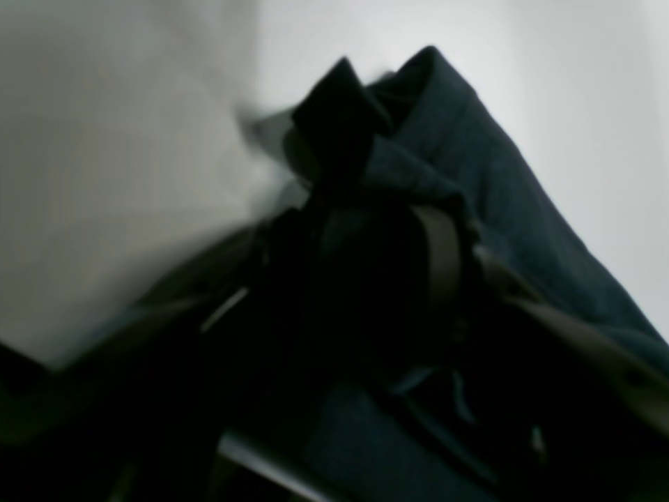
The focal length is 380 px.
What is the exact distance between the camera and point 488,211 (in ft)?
0.435

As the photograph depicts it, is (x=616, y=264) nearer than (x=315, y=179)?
No

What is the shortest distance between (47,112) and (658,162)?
26.9 cm

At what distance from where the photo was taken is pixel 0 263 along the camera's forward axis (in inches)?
3.68

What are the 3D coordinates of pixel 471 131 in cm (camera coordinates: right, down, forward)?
(4.7, -4.1, 12.7)

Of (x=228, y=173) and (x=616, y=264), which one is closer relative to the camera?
(x=228, y=173)

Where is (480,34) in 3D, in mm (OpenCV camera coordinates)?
(58, -86, 147)

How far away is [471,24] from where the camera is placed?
5.71 inches

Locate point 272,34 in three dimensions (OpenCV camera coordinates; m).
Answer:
(-0.018, -0.066, 0.116)

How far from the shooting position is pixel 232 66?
0.112 m

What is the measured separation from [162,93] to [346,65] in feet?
0.182

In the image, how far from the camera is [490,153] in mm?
130

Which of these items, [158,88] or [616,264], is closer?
[158,88]

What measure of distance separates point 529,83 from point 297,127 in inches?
4.32

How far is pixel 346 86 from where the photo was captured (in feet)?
0.374

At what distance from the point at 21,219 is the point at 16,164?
0.52 inches

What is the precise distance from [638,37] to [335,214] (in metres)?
0.208

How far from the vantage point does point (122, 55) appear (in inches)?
4.02

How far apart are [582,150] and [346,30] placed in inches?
4.92

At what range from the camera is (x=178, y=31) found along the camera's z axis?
0.350 feet

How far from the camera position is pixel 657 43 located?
0.641 feet
